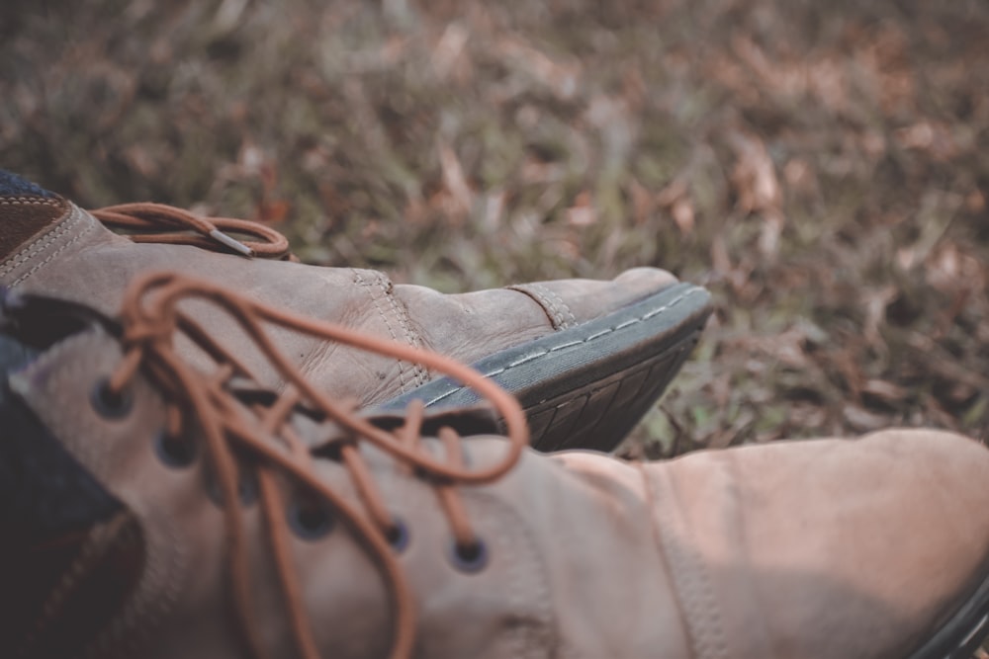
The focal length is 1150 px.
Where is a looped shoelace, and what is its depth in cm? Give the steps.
Pixel: (202, 226)
Opposite edges: (91, 212), (287, 246)
Apparent size = √((287 − 91)² + (246 − 212)²) = 199 px
Physical size ≈ 6.6 cm
Distance = focal length × physical size / apparent size = 1150 × 6.6 / 199 = 38.1 cm
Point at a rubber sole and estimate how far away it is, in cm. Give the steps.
Pixel: (587, 372)
Opposite edges: (377, 408), (709, 313)
Apparent size = √((709 − 377)² + (408 − 313)²) = 345 px
Physical size ≈ 11.4 cm
Distance = focal length × physical size / apparent size = 1150 × 11.4 / 345 = 38.0 cm
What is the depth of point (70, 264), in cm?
34.0
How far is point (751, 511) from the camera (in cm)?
30.3
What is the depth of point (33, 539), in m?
0.266
